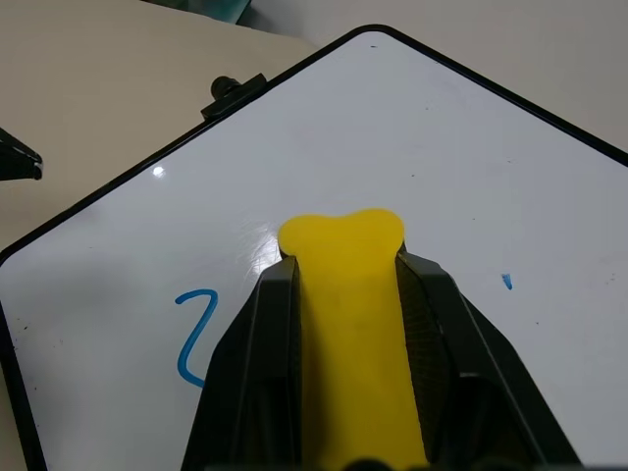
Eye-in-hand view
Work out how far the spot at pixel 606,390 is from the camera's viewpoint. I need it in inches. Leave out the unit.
3.9
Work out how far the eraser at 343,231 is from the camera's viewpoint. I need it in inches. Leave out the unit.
4.1
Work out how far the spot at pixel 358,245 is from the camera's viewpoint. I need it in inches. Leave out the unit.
4.0
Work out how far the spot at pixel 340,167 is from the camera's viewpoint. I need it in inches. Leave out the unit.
5.8
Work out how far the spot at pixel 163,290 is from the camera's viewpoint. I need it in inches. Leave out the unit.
5.1
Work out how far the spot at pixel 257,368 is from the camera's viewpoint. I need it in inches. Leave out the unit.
2.4
